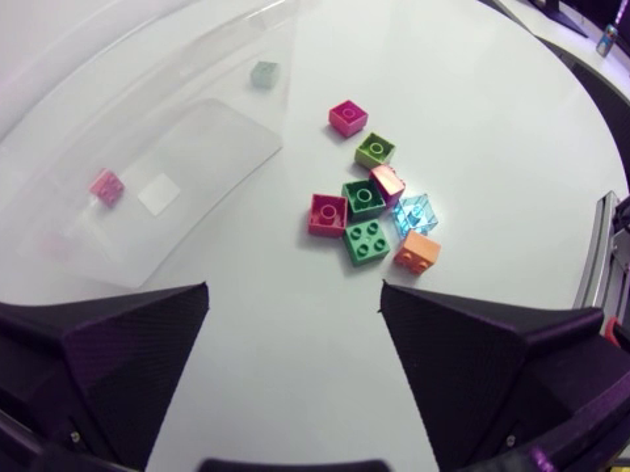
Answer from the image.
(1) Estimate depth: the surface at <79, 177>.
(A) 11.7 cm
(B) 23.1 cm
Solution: A
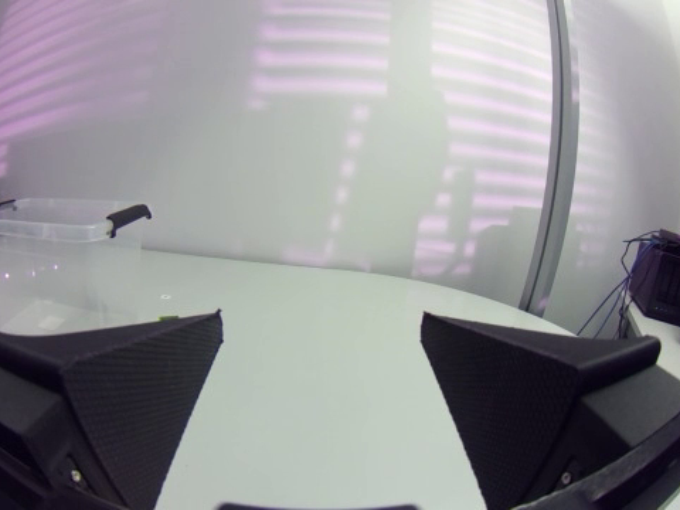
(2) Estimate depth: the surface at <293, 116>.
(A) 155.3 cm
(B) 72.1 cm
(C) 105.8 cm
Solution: B
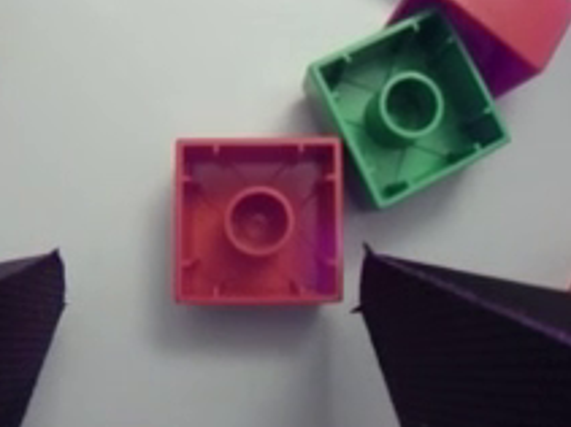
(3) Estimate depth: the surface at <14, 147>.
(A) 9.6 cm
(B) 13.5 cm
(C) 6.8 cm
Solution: B
